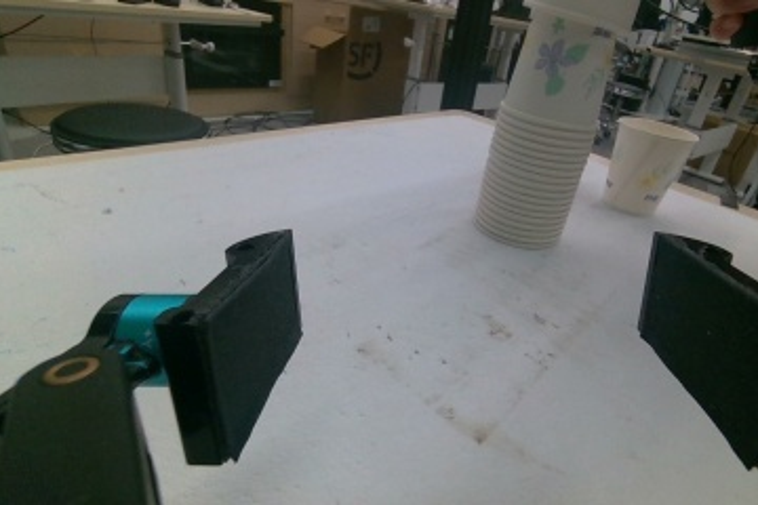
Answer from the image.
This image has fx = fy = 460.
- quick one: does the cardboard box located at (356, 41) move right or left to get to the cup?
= right
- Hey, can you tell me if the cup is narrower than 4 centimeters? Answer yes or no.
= No
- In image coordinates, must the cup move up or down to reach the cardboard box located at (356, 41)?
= up
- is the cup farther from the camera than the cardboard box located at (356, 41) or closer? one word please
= closer
